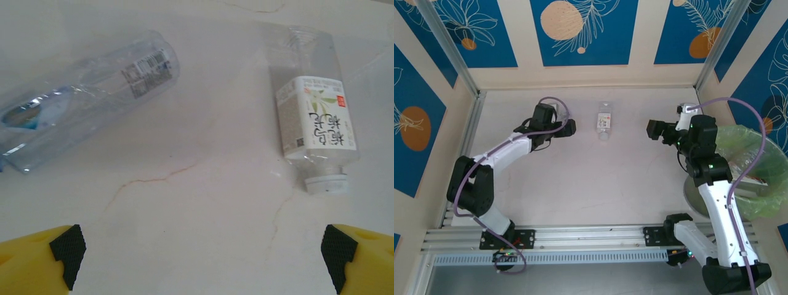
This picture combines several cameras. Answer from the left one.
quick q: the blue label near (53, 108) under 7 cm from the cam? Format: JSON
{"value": false}
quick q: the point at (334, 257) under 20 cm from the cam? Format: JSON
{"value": true}
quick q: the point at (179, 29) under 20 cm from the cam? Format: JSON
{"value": false}
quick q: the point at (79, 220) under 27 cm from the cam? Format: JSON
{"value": true}
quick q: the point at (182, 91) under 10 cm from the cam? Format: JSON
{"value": false}
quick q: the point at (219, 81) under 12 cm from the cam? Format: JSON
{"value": false}
